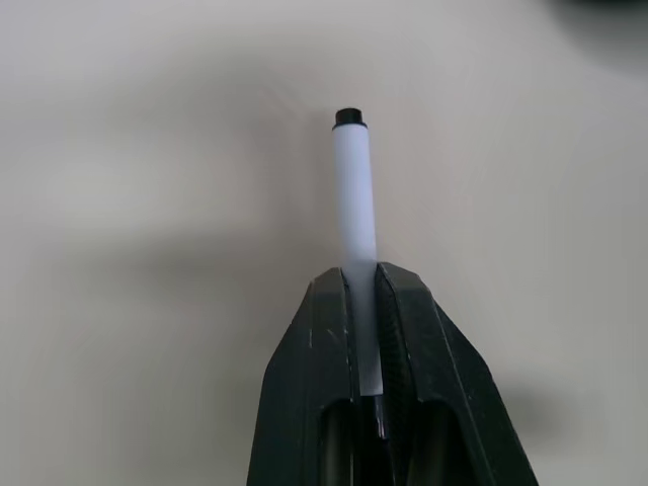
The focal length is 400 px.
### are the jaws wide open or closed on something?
closed on something

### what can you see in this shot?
white marker, black gripper jaws, pale surface, dark blurry thing in the corner

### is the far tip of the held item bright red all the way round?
no, the tip is black

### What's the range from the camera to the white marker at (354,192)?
3.6 inches.

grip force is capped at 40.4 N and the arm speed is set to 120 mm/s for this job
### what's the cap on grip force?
40.4 N

